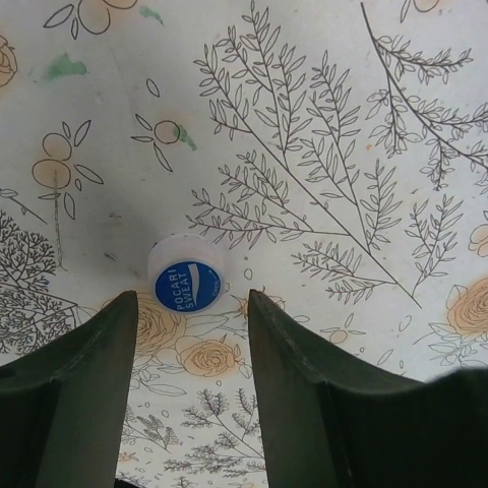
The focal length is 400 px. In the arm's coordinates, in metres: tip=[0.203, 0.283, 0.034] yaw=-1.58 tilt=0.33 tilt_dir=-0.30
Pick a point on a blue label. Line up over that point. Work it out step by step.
Blue label: pixel (188, 285)
Where the gripper would land: (192, 294)
Error right in the image ≈ -0.002 m
Error up in the image ≈ 0.004 m
Image right, in the arm's axes = (cos(yaw), sin(yaw)) = (cos(-1.58), sin(-1.58)) = (-0.009, -1.000)
Image up, in the arm's axes = (-sin(yaw), cos(yaw)) = (1.000, -0.009)
Move = error right × image right + error up × image up = -0.002 × (-0.009, -1.000) + 0.004 × (1.000, -0.009) = (0.004, 0.002) m
New position = tip + move = (0.203, 0.283) + (0.004, 0.002) = (0.207, 0.285) m
Distance to move = √(0.004² + 0.002²) = 0.004 m
Lined up already (within 0.02 m)? 0.004 < 0.02, so yes
